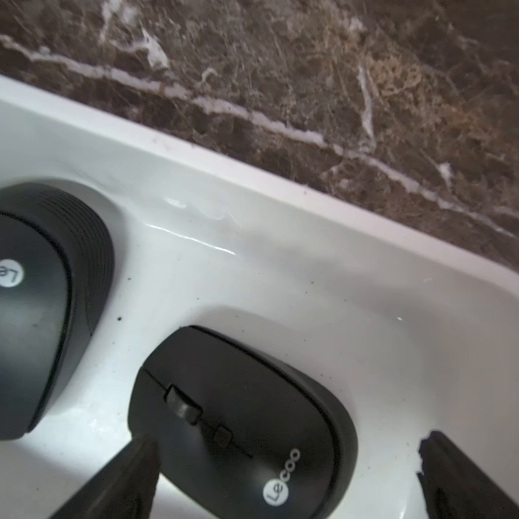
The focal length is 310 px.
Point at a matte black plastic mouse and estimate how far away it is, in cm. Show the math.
Pixel: (253, 431)
Opposite edges: (138, 375), (343, 493)
Size in the image = sqrt((343 - 138)^2 + (493 - 375)^2) = 237 px
Real size: about 9.0 cm
Depth = focal length * real size / size in the image = 310 * 9.0 / 237 = 11.8 cm
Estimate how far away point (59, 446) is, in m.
0.136
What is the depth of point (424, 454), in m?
0.096
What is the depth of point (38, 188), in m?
0.123
